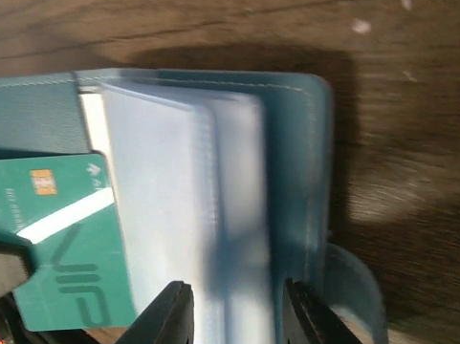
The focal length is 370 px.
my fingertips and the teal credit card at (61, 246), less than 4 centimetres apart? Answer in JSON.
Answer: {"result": false}
